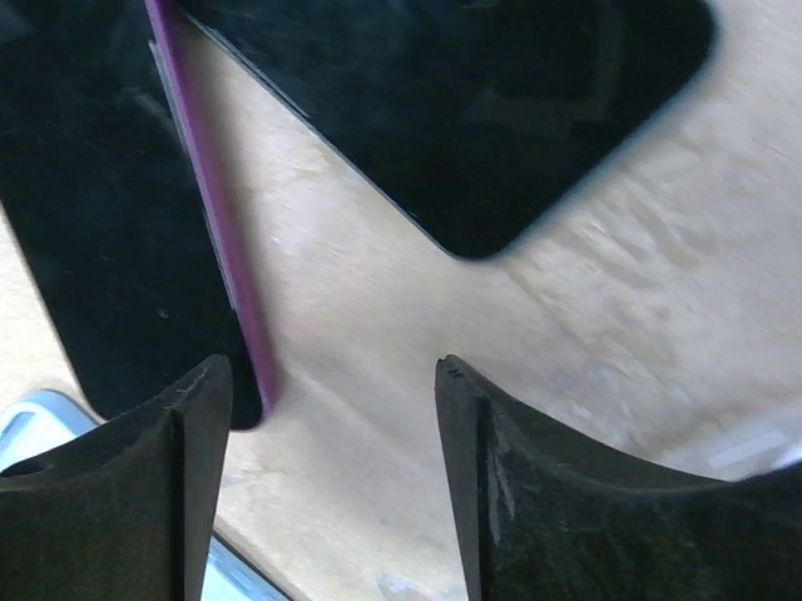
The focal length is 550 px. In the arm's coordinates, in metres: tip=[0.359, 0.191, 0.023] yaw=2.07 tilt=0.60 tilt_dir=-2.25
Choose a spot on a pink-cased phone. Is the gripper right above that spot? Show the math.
Pink-cased phone: at (224, 228)
Spot straight below the gripper: (343, 349)
Error right in the picture: about -0.032 m
Error up in the picture: about 0.036 m
Picture right, in the arm's axes = (cos(yaw), sin(yaw)) = (cos(2.07), sin(2.07)) = (-0.479, 0.878)
Picture up, in the arm's axes = (-sin(yaw), cos(yaw)) = (-0.878, -0.479)
Move = error right * picture right + error up * picture up = -0.032 * (-0.479, 0.878) + 0.036 * (-0.878, -0.479) = (-0.016, -0.045) m
Target = tip + move = (0.359, 0.191) + (-0.016, -0.045) = (0.343, 0.146) m
Distance to move = sqrt((-0.016)^2 + (-0.045)^2) = 0.048 m
Lined up (within 0.02 m)? 0.048 >= 0.02, so no
